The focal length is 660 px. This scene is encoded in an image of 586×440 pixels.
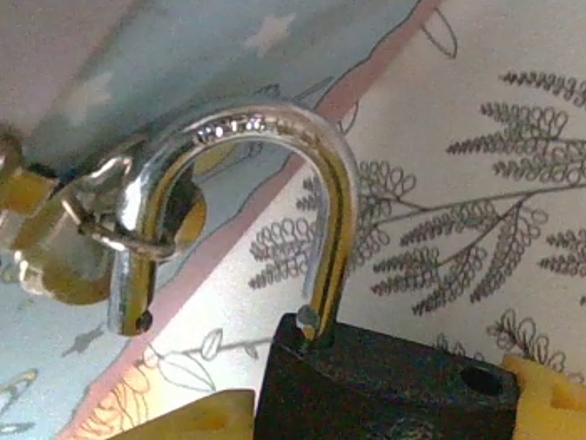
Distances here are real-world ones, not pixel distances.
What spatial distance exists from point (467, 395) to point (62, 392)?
7.0cm

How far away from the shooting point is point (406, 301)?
105mm

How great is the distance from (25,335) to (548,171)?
0.077m

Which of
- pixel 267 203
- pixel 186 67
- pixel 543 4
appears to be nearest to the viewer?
pixel 186 67

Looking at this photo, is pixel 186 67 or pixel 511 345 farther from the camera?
pixel 511 345

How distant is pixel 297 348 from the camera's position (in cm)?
8.4

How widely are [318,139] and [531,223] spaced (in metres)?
0.039

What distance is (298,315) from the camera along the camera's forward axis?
88 mm

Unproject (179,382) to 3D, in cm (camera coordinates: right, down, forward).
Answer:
(-2.0, 2.9, 12.3)

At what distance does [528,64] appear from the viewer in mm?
95

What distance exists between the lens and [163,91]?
0.072 meters

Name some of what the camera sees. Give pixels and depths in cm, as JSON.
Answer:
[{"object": "padlock", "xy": [382, 429], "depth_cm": 8.0}]

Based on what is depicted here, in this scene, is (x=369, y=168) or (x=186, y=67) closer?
(x=186, y=67)

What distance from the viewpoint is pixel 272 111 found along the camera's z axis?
0.248 feet

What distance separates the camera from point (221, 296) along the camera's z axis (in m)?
0.119

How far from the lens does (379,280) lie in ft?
0.349

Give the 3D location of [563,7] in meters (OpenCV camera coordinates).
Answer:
(0.040, -0.032, 0.092)

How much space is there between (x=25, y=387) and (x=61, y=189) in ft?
0.161
